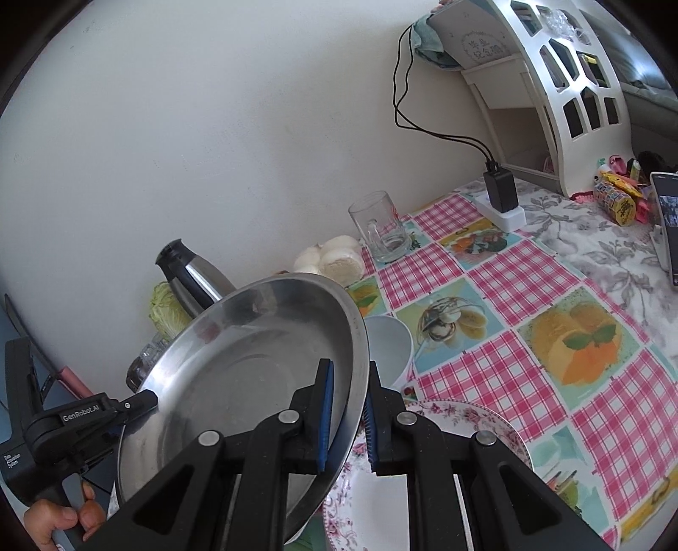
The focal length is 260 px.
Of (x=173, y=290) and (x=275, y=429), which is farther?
(x=173, y=290)

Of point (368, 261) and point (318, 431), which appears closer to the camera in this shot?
point (318, 431)

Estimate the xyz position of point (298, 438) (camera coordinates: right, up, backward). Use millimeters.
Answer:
(-14, -43, -71)

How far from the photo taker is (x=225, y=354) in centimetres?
19.7

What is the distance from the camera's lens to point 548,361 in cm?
19.5

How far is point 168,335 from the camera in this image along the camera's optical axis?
0.56 meters

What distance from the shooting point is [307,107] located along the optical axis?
477 millimetres

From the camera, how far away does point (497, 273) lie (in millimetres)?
317

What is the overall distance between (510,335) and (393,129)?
52.9 centimetres

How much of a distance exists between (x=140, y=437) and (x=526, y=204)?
651 mm

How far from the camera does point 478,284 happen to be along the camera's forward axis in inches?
12.71

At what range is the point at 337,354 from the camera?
0.479 feet

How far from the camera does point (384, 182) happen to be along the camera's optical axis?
592 millimetres

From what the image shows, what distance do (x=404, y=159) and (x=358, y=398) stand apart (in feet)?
2.03

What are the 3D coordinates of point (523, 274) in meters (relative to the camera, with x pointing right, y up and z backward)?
(0.240, 0.033, -0.286)

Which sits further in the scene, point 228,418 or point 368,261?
point 368,261

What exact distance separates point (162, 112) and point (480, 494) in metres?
0.82

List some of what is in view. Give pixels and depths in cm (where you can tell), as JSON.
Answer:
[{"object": "phone", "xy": [665, 225]}, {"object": "glass mug", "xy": [382, 229]}, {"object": "charger", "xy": [500, 191], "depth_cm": 33.1}, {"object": "round white bowl", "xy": [390, 348], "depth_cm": 28.9}, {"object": "floral-rimmed plate", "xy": [449, 424], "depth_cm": 20.5}, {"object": "wide steel basin", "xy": [254, 360], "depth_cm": 17.8}]
